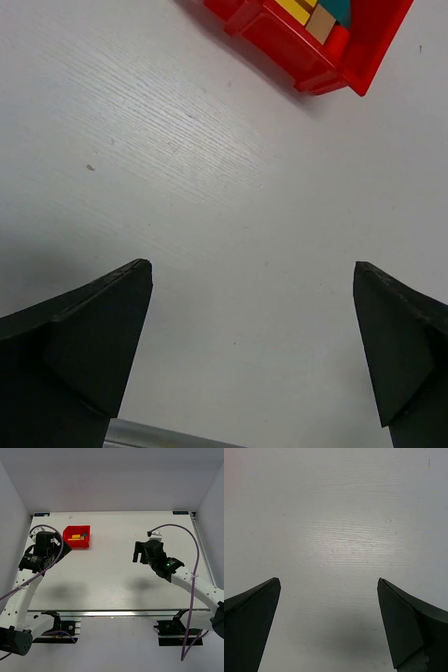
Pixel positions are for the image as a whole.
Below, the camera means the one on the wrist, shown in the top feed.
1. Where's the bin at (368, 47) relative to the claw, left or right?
right
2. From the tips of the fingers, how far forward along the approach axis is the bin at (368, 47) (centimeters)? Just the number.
27.7
